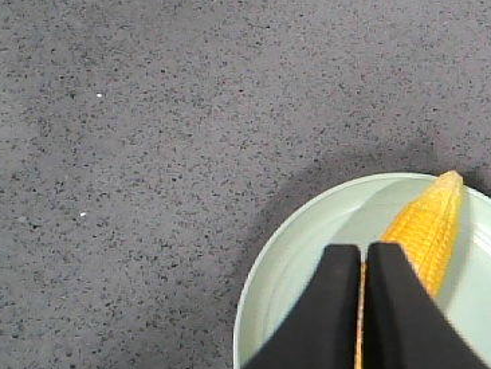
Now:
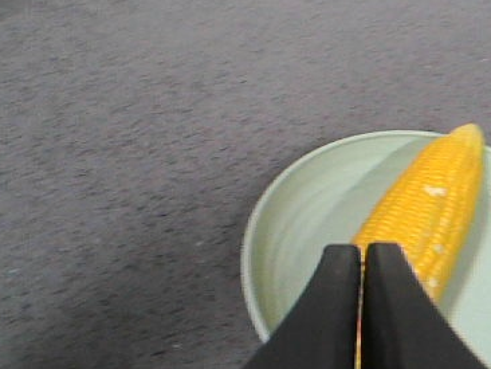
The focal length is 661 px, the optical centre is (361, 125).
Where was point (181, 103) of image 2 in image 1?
[182, 128]
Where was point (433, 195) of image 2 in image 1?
hidden
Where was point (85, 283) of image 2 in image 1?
[110, 347]
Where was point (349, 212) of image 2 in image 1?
hidden
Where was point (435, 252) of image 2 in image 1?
hidden
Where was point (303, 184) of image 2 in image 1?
[289, 243]
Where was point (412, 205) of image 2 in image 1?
hidden
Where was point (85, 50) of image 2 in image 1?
[87, 63]
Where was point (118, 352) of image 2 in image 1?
out of view
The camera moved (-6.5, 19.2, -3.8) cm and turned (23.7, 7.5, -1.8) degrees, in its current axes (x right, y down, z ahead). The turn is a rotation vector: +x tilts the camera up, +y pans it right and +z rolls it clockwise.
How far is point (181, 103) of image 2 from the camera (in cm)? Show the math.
Match in image 1: (182, 128)
Lens distortion: small
Corrected for the turn = (182, 128) rotated by (-23.7, -7.5, 1.8) degrees = (57, 418)
Shift in y = 418 - 103 = 315 px
Pixels from centre = 418 - 125 = 293 px
Depth = (focal length * move down - pixels from centre * move ahead) / shift = (661 * 19.2 - 293 * (-3.8)) / 315 = (12691.2 - (-1113.4)) / 315 = 13804.6 / 315 = 43.8 cm
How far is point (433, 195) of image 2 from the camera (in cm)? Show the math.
Match in image 1: hidden, so can't triangulate
Depth: about 33.3 cm
